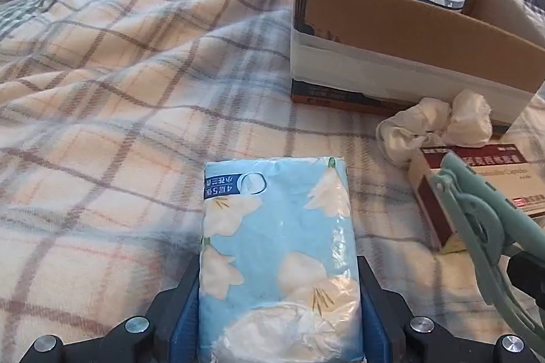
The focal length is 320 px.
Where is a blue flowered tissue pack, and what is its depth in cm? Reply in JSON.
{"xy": [279, 287], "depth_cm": 9.3}
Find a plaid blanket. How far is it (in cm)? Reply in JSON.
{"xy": [49, 197], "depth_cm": 12.8}
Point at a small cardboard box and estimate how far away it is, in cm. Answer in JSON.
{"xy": [501, 164], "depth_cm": 20.8}
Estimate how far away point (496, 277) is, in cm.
13.8
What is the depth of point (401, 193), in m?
0.23
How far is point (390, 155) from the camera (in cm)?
23.4
